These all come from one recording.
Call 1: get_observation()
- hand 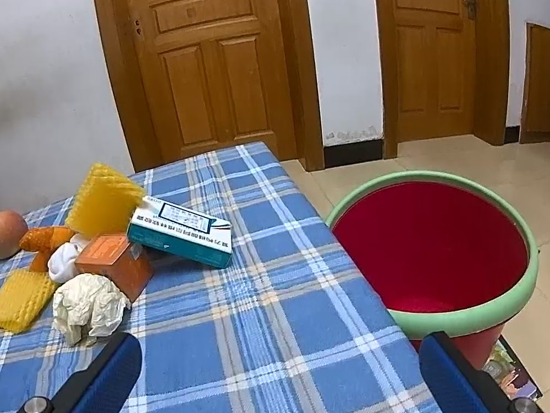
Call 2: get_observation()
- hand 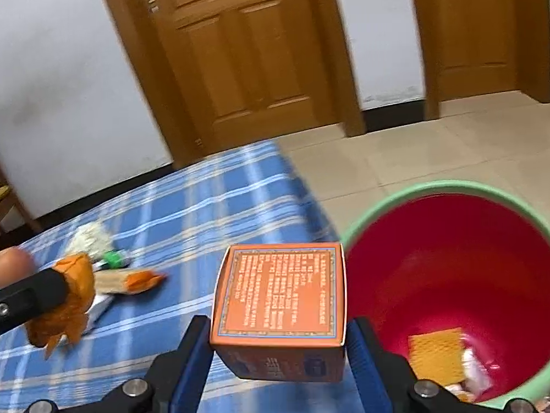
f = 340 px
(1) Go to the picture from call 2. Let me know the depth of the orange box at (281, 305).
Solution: 11.5 centimetres.
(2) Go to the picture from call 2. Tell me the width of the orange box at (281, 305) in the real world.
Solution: 4.6 centimetres.
